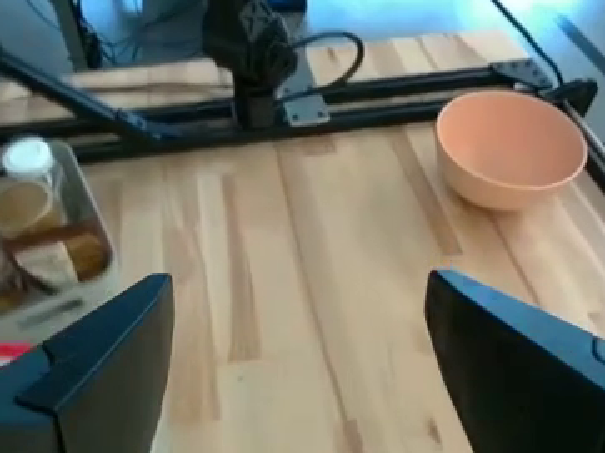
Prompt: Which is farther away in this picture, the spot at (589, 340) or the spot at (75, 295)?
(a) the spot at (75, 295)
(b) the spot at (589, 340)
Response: (a)

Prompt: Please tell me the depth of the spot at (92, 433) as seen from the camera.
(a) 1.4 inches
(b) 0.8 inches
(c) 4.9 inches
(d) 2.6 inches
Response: (d)

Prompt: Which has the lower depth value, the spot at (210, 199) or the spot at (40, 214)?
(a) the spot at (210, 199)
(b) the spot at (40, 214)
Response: (b)

